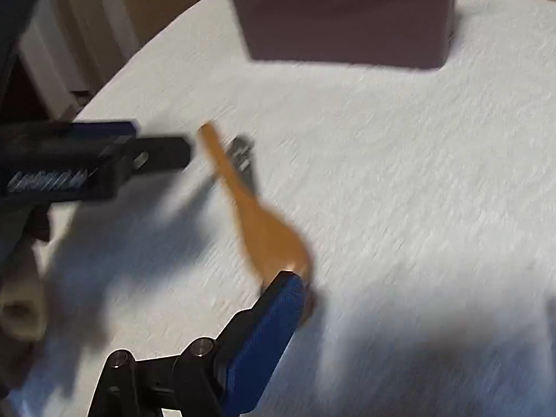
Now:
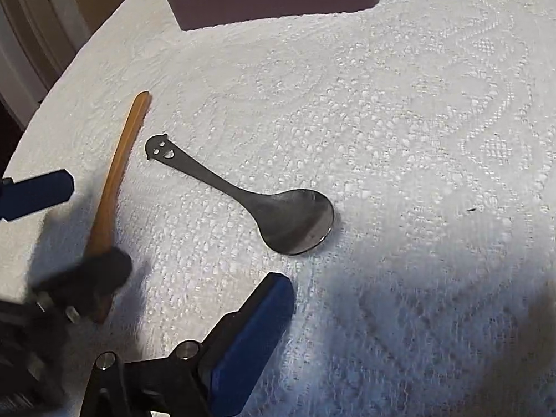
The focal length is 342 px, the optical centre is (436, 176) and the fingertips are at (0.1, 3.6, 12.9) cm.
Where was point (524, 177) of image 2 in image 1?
out of view
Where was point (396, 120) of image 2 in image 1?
[470, 180]
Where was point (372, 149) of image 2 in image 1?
[450, 204]
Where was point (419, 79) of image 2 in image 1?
[488, 143]
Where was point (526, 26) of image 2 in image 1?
out of view
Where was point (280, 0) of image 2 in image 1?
[353, 48]
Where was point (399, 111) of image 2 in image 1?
[472, 172]
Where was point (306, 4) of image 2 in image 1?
[379, 55]
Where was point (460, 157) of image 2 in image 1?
[523, 218]
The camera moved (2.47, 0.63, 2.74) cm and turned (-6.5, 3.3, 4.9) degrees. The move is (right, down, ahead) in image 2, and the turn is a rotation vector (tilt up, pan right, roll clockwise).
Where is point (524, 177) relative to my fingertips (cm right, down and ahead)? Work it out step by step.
Match in image 1: out of view, so can't triangulate
Depth ≈ 13.7 cm
Right of the camera = (x - centre x) × depth / focal length = (524 - 436) × 13.7 / 342 = 3.5 cm
Down from the camera = (y - centre y) × depth / focal length = (177 - 176) × 13.7 / 342 = 0.0 cm
Offset = (right, down, depth) - fingertips = (3.5, 0.0, 13.7) - (0.1, 3.6, 12.9) = (3.4, -3.6, 0.8) cm
Between the fingers? no
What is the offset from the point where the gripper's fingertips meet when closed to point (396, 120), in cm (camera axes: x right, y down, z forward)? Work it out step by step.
Match in image 1: (470, 180)
Lens distortion: small
With the camera's turn undone = (470, 180) rotated by (6.5, -3.3, -4.9) degrees = (449, 139)
Disparity in x = 449 - 396 = 53 px
Pixels from centre = 449 - 436 = 13 px
Depth = (focal length × move right - pixels from centre × move ahead) / disparity = (342 × 2.47 - 13 × 2.74) / 53 = (844.74 - 35.62) / 53 = 809.12 / 53 = 15.3 cm
Right of the camera = (x - centre x) × depth / focal length = (396 - 436) × 15.3 / 342 = -1.8 cm
Down from the camera = (y - centre y) × depth / focal length = (120 - 176) × 15.3 / 342 = -2.5 cm
Offset = (right, down, depth) - fingertips = (-1.8, -2.5, 15.3) - (0.1, 3.6, 12.9) = (-1.9, -6.1, 2.4) cm
Between the fingers? no
